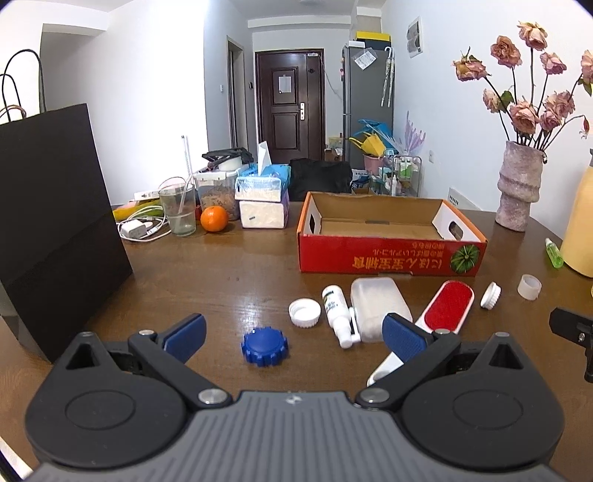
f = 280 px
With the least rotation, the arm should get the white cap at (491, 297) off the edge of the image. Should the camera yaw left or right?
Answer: left
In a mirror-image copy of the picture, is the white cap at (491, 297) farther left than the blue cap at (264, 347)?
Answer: yes
